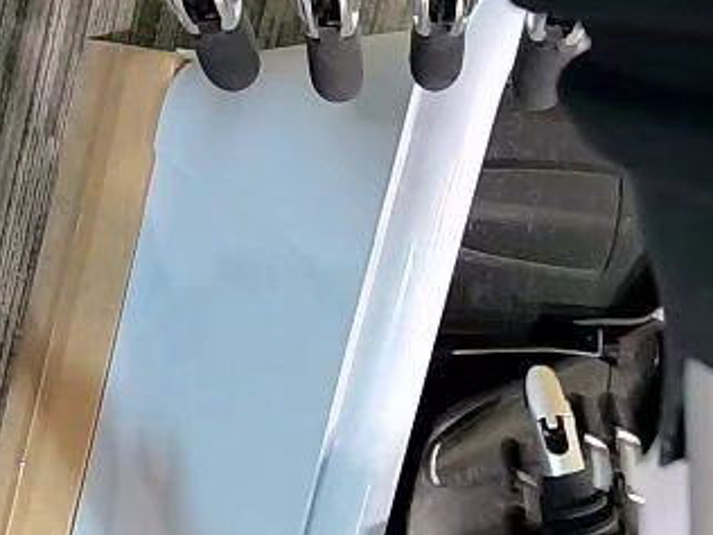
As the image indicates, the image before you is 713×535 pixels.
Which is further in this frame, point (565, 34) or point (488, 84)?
point (488, 84)

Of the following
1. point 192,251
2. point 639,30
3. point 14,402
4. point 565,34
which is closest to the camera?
point 639,30

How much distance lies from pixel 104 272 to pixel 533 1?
49.4cm

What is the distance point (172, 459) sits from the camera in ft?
1.268

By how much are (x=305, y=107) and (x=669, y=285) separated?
0.269 m

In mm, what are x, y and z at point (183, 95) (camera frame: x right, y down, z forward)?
(-113, -113, 459)

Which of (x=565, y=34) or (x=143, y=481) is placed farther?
(x=143, y=481)

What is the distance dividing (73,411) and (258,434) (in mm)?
283

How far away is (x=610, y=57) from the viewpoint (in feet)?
0.206

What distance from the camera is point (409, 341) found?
23.5 centimetres

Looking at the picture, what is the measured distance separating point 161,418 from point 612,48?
386 mm

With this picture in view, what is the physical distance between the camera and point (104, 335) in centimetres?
50.3

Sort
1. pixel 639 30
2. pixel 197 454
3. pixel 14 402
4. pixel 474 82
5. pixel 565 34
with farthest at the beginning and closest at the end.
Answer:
pixel 14 402, pixel 197 454, pixel 474 82, pixel 565 34, pixel 639 30

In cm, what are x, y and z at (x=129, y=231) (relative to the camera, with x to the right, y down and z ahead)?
(-15.8, -2.6, 49.4)

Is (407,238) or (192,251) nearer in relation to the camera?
(407,238)

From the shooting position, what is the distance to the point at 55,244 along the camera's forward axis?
599 millimetres

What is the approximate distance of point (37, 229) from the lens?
61.9 cm

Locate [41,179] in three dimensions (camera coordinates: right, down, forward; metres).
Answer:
(-0.270, -0.076, 0.611)

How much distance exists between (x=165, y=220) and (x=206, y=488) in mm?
177

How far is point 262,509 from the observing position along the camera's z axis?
0.949 ft

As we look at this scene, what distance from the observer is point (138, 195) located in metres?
0.491

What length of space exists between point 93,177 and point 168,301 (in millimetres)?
180

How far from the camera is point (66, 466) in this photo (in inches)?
20.67
